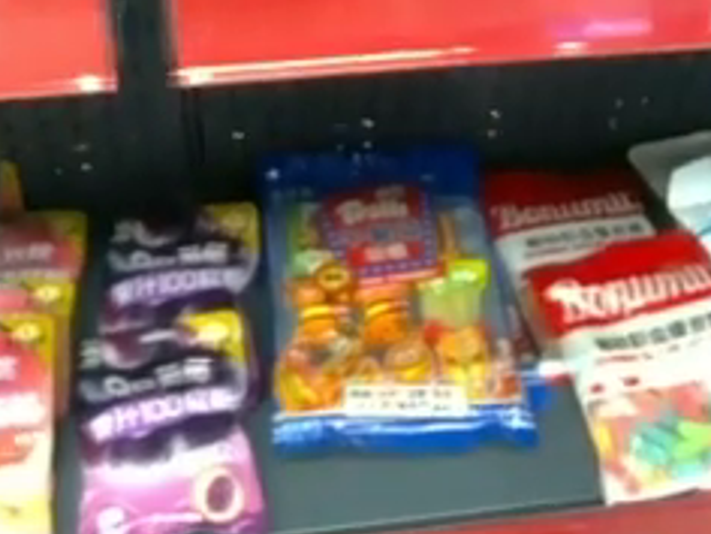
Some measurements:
Estimate how far from the lens pixel (112, 312) is. [centimetres] Answer: 64.4
In this photo, does pixel (140, 448) lie less than 40 cm from the point the shot was taken from? Answer: no
camera to pixel (634, 110) distance pls
[centimetres] Answer: 77.9
Please determine whether pixel (378, 152) is closer to the camera than pixel (64, 523). Answer: no
